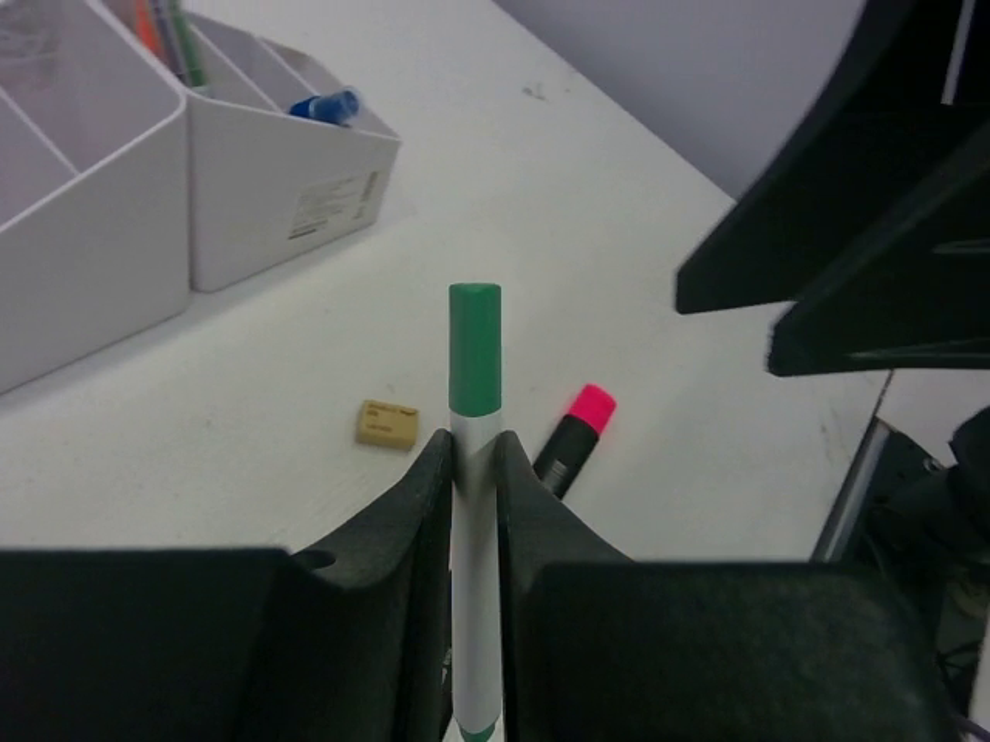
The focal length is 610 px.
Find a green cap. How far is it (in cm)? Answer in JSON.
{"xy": [475, 302], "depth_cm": 13.4}
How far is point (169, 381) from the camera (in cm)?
31.7
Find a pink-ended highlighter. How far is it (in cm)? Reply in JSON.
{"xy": [559, 464], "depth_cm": 35.8}
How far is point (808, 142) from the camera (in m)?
0.155
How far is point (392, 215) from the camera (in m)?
0.445
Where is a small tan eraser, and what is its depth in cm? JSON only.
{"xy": [390, 425], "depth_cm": 33.6}
